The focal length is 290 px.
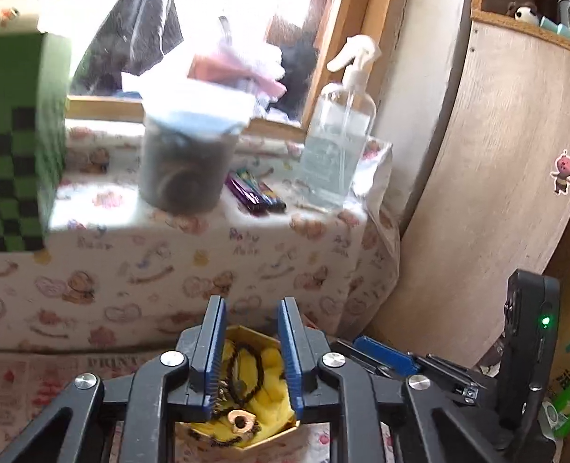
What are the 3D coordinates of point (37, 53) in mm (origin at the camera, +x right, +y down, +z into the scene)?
(-112, -85, 75)

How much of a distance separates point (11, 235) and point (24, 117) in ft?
0.245

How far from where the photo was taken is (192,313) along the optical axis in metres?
0.267

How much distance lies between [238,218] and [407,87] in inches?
12.70

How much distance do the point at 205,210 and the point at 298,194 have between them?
0.431ft

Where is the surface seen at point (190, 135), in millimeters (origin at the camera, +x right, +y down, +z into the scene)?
(-68, -71, 194)

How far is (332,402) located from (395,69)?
453mm

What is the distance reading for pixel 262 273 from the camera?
287 millimetres

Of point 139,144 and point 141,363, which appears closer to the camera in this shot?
point 141,363

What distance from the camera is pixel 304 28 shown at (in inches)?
21.99

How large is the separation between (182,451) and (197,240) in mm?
182

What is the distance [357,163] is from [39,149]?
31.8cm

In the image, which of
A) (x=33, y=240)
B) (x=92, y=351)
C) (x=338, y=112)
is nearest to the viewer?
(x=33, y=240)

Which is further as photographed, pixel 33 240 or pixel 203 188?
pixel 203 188

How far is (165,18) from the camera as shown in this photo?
15.77 inches

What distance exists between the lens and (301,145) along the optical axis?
39.7cm

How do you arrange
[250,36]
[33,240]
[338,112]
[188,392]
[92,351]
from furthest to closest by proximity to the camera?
1. [250,36]
2. [338,112]
3. [92,351]
4. [33,240]
5. [188,392]

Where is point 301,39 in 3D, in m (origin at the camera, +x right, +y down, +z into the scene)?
(0.053, -0.453, 0.570)

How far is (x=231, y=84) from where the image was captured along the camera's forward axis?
1.171 ft

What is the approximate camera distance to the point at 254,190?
0.289 m

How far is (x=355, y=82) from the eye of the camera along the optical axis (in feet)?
0.932

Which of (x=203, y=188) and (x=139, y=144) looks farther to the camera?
(x=139, y=144)

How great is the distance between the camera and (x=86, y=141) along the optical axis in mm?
220
